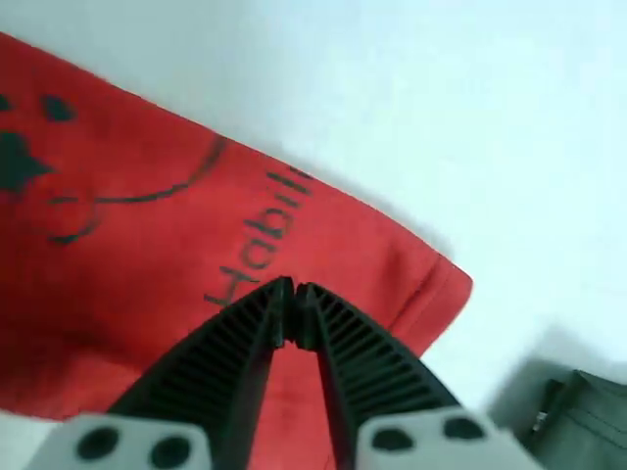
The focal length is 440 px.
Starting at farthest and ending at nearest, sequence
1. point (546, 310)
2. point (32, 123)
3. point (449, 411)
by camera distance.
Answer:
point (546, 310)
point (32, 123)
point (449, 411)

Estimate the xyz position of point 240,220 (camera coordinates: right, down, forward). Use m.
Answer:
(-0.033, -0.006, 0.181)

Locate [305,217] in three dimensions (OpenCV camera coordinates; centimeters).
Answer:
(-0.6, -0.7, 18.4)

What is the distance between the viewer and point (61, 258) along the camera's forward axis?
0.172 meters

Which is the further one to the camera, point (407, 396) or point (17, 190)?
point (17, 190)

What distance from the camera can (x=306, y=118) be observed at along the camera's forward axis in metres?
0.176

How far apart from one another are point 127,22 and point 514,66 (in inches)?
5.87

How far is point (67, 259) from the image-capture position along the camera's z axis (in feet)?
0.567

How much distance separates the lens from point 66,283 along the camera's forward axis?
175 mm

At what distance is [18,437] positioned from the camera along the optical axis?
198 millimetres

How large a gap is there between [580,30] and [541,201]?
7.0cm

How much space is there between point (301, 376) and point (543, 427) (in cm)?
11.6

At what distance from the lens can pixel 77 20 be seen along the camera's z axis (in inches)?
6.22

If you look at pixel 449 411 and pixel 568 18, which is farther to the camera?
pixel 568 18

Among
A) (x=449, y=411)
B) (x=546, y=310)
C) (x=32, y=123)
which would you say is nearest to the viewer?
(x=449, y=411)

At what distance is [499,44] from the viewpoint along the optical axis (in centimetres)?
17.6

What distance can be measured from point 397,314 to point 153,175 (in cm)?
11.8

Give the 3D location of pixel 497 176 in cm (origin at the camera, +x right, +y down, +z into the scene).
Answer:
(7.5, -2.5, 19.0)

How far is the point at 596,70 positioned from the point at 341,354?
167 mm

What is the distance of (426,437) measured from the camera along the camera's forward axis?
7.4cm

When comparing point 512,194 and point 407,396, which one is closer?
point 407,396

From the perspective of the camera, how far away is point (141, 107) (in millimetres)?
166

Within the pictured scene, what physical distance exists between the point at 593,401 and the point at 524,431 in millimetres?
44
